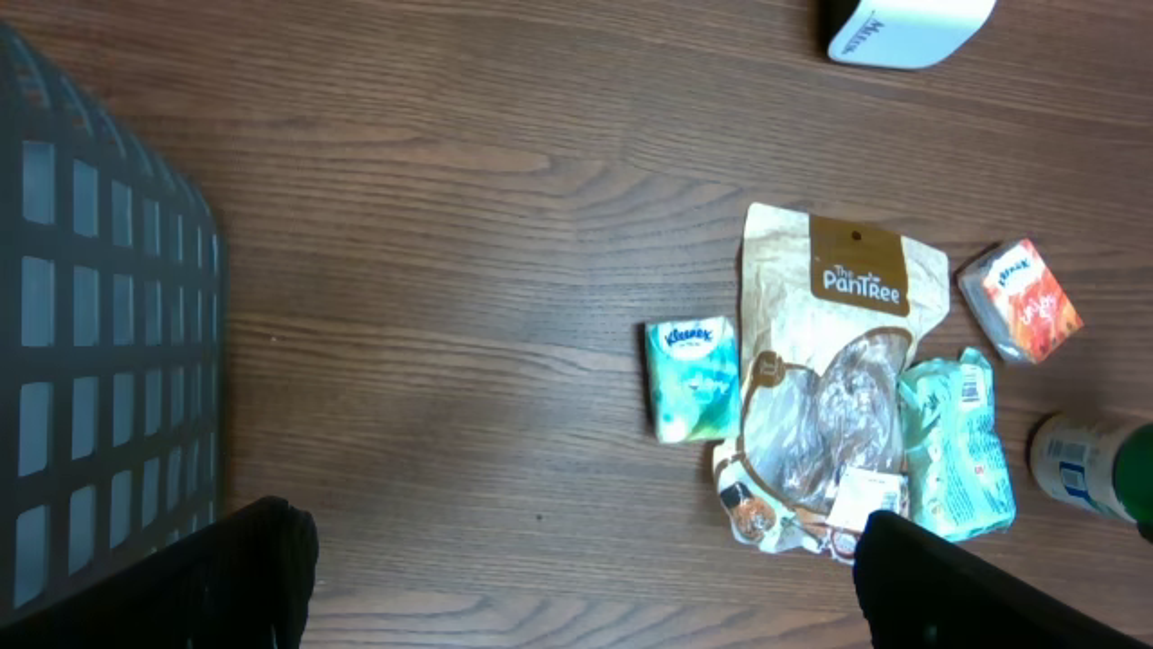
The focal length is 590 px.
Q: What's the overall length of the teal packet at (962, 505) in m? Just the number.
A: 0.118
Q: What's the range from the camera to the teal packet at (962, 505) in m? Just the number.
A: 0.386
